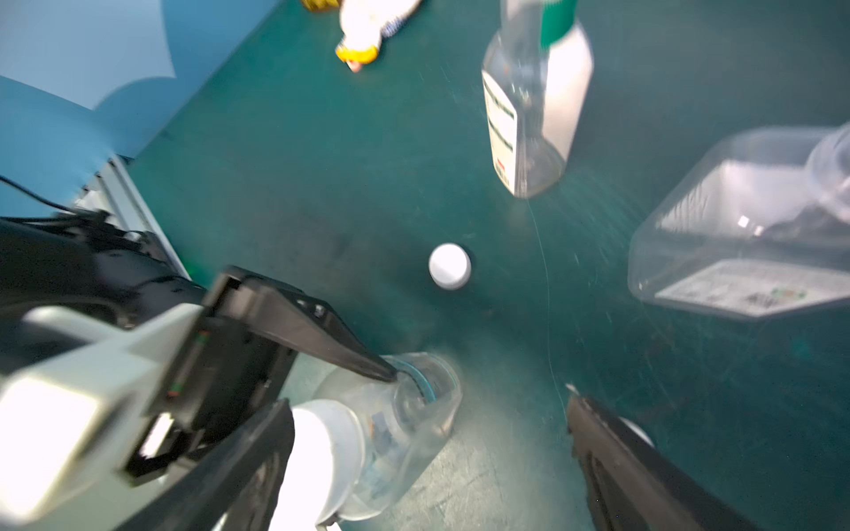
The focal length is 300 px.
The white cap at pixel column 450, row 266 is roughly 42 mm across.
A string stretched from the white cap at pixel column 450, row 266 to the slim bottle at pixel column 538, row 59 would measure 172 mm.
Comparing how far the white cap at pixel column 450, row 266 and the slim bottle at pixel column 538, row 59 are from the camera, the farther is the white cap.
